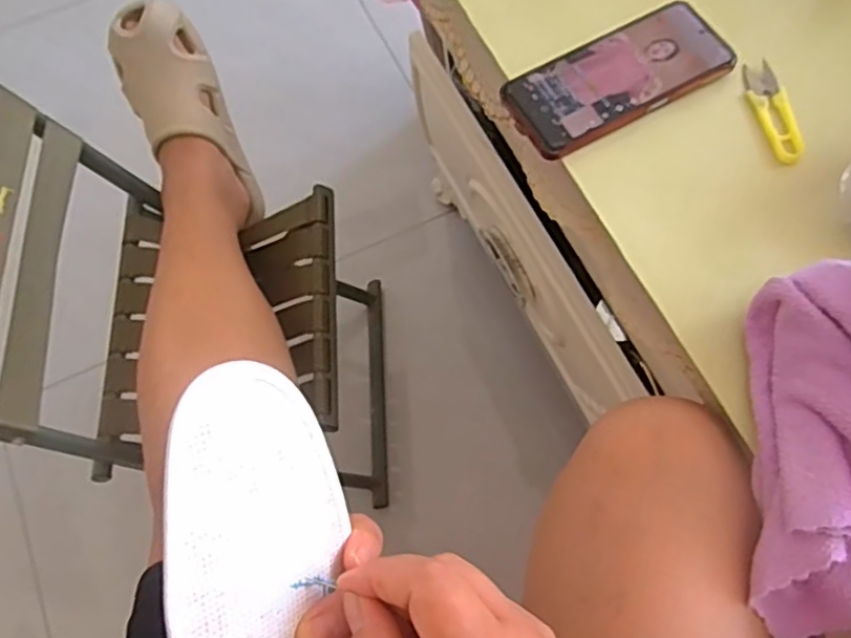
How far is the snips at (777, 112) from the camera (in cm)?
47.4
